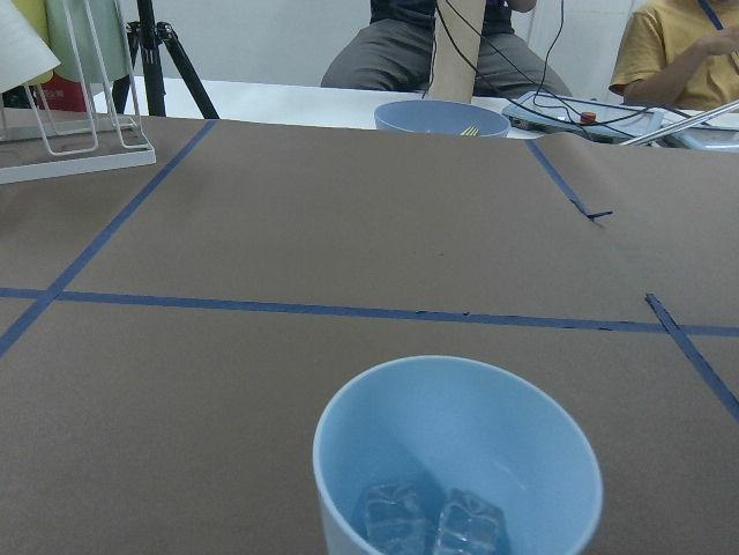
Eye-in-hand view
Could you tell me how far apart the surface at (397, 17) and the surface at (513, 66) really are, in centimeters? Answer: 37.3 cm.
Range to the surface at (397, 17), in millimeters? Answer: 1535 mm.
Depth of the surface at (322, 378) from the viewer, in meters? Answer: 0.289 m.
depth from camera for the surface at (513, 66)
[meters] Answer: 1.411 m.
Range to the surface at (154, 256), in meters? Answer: 0.388 m.
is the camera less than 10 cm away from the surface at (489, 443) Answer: No.
